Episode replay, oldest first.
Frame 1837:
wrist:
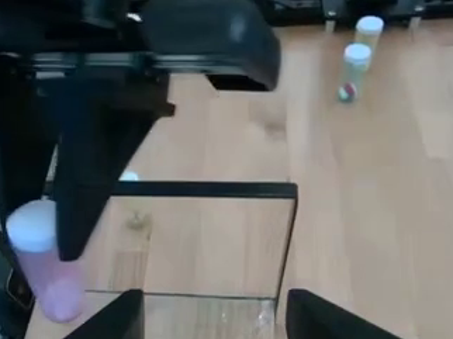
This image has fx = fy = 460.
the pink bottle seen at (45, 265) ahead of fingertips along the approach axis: 9.0 cm
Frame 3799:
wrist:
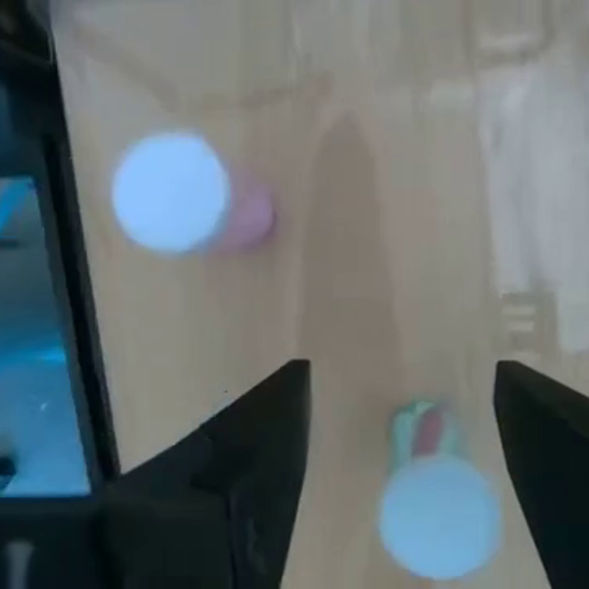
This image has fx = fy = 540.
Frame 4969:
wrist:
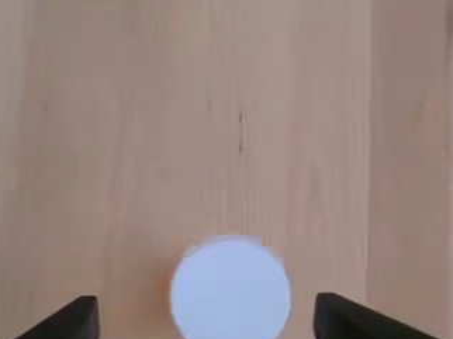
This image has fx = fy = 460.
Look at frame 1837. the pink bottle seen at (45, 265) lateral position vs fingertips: left 6.6 cm
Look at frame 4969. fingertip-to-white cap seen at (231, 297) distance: 6.2 cm
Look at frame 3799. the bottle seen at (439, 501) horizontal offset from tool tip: right 0.7 cm
